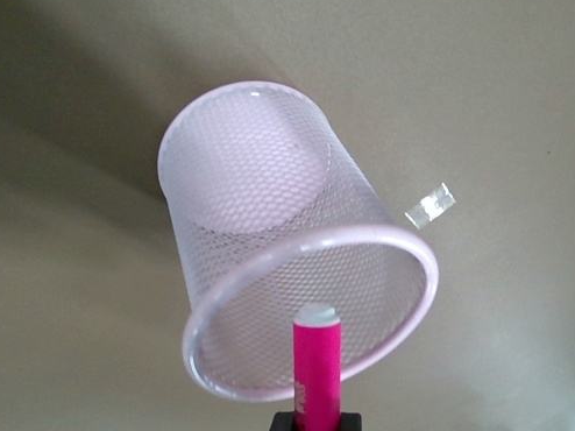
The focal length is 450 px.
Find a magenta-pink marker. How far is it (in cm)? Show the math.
Location: (316, 320)
Endpoints: (296, 422), (339, 422)
Apparent size = 339 - 296 = 43 px
Real size ≈ 1.4 cm
Distance = focal length × real size / apparent size = 450 × 1.4 / 43 = 14.7 cm
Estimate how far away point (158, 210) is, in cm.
20.9
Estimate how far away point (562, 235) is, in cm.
38.7
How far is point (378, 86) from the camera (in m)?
0.206
